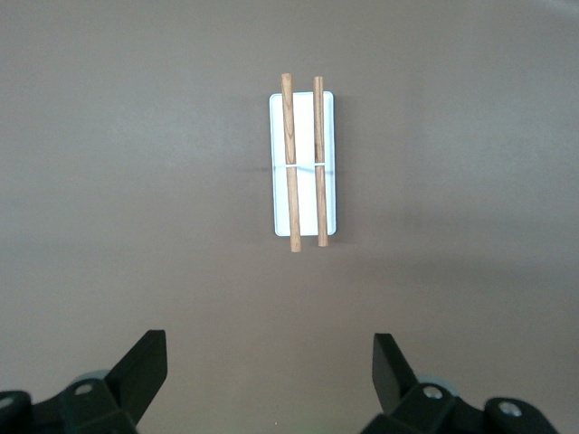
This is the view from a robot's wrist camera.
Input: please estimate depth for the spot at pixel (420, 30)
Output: Roughly 56.6 cm.
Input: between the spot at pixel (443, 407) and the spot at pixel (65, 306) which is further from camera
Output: The spot at pixel (65, 306).
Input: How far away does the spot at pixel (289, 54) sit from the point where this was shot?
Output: Roughly 57.9 cm.
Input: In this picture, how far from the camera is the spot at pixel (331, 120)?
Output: Roughly 56.8 cm.
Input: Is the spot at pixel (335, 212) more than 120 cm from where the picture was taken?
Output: No.
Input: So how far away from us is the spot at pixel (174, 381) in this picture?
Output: Roughly 66.7 cm.
